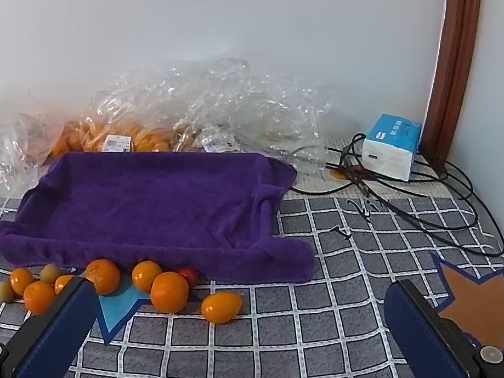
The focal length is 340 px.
- Hey, how wide's the oval orange fruit at pixel <168, 294>? Answer in a sentence.
- The breadth of the oval orange fruit at pixel <168, 294> is about 3.7 centimetres.
- please estimate depth for the oval orange fruit at pixel <168, 294>
Answer in a sentence.
- The camera sees the oval orange fruit at pixel <168, 294> at a depth of 31.2 centimetres.
- How far does the camera sit from the purple towel at pixel <196, 209>? Answer in a sentence.
- From the viewpoint of this photo, the purple towel at pixel <196, 209> is 45.7 centimetres away.
